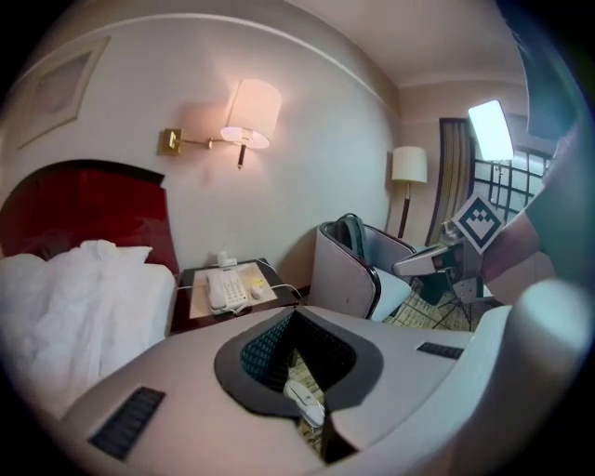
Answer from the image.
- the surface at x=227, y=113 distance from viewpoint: 46.6 cm
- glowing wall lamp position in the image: x=249, y=116
